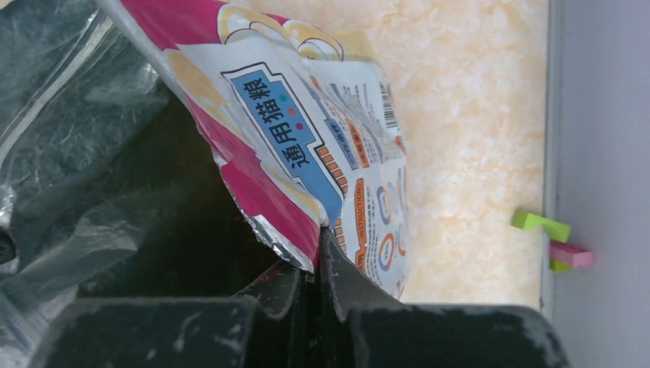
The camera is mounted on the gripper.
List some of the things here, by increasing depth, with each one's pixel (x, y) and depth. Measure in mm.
1. black plastic bag: [97, 168]; 199 mm
2. green block: [559, 231]; 472 mm
3. pink block: [573, 256]; 491 mm
4. green block: [556, 266]; 523 mm

